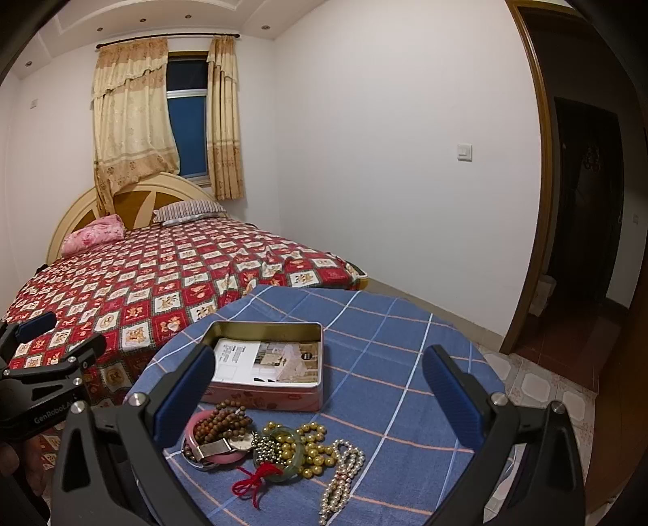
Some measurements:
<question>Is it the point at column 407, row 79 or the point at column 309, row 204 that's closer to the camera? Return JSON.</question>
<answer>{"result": "point at column 407, row 79"}</answer>
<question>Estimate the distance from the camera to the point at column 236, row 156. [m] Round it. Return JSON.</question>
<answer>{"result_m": 2.2}</answer>
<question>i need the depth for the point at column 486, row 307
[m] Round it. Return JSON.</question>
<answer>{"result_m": 1.2}</answer>
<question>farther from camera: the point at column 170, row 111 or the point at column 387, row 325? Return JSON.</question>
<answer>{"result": "point at column 170, row 111"}</answer>
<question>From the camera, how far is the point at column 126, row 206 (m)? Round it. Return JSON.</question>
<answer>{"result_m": 1.7}</answer>
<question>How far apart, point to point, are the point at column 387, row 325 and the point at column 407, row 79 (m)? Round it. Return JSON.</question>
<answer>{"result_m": 1.5}</answer>
